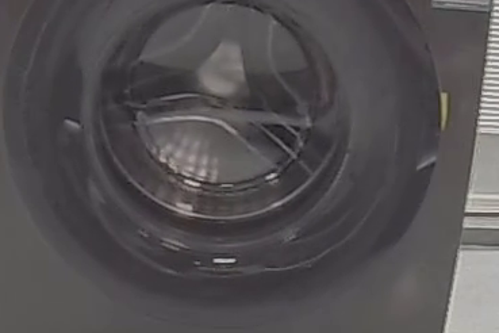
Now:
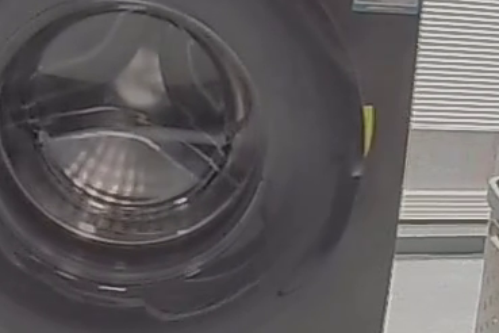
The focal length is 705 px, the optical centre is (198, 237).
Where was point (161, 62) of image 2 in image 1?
[243, 53]
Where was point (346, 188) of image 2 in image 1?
[419, 174]
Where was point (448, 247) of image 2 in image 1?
out of view
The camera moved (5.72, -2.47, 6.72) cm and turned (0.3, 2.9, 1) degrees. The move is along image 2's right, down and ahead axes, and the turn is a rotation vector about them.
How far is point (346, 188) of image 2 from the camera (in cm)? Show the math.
In image 1: (419, 174)
Lens distortion: too large to triangulate
Depth ~ 71.5 cm
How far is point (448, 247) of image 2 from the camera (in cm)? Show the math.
In image 1: out of view, so can't triangulate
Depth ~ 154.5 cm
